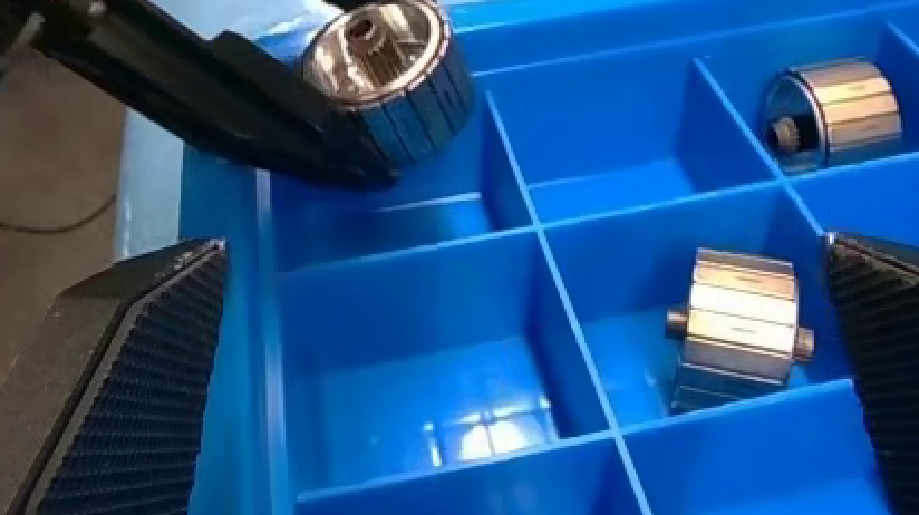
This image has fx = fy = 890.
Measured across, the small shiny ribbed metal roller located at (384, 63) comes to 3.6 centimeters.
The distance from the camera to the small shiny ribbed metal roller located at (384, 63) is 19.0 centimeters.
